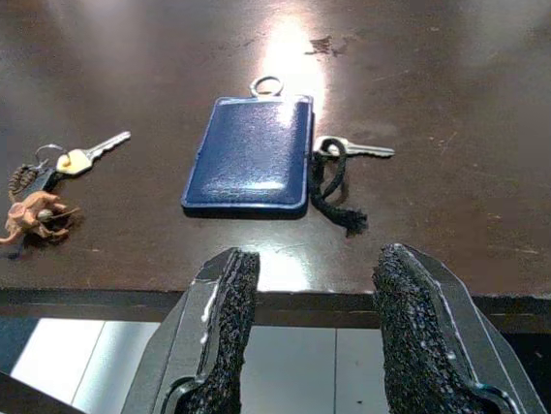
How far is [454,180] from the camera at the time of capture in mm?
219

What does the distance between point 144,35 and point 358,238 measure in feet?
1.01

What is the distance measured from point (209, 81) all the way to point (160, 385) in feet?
0.92

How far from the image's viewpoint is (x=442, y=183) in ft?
0.72

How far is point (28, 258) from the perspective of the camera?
0.698 ft

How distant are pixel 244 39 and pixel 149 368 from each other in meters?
0.34

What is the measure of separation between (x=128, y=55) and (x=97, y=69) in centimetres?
3.0

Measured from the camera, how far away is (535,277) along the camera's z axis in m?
0.18

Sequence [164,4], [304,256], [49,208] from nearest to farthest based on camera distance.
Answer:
[304,256] → [49,208] → [164,4]

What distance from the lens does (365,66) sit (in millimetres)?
305

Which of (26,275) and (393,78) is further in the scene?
(393,78)

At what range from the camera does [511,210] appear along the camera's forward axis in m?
0.20

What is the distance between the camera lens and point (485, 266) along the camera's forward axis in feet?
0.60

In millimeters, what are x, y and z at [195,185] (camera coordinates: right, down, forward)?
(-46, -12, 227)

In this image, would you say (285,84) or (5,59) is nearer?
(285,84)

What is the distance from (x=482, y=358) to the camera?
0.07 metres

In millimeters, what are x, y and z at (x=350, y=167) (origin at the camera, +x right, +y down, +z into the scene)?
(45, -24, 236)

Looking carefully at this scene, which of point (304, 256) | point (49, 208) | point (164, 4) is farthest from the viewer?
point (164, 4)

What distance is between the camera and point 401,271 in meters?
0.09

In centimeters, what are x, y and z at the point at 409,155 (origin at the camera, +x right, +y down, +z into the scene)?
(8.1, -3.1, 23.7)

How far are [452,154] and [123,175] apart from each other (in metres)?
0.20

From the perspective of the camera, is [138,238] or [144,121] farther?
[144,121]

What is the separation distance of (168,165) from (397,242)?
5.76 inches
